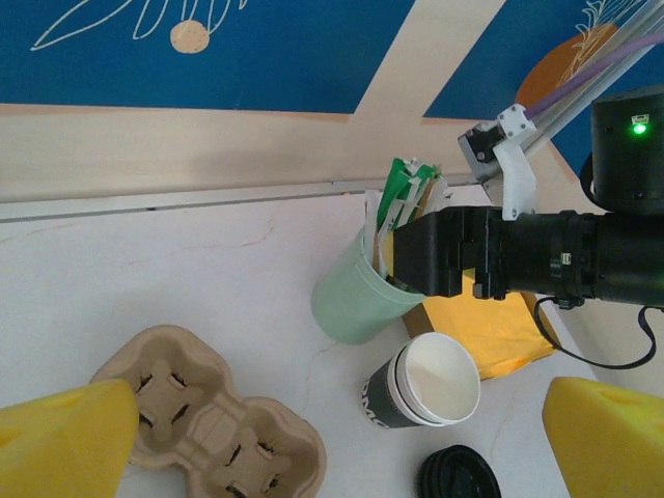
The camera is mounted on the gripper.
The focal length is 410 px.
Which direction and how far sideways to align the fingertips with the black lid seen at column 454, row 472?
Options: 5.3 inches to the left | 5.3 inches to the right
5.3 inches to the right
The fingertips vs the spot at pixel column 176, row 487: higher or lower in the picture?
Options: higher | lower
higher
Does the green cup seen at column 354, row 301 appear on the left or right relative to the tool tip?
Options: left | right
right
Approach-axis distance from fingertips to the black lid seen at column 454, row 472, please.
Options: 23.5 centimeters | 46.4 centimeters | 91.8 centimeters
23.5 centimeters
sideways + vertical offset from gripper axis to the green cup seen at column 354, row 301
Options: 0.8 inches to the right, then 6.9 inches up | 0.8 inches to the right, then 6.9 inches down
0.8 inches to the right, then 6.9 inches down
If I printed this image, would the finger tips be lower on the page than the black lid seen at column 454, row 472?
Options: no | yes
no
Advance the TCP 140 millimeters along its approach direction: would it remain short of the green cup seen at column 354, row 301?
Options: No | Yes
Yes
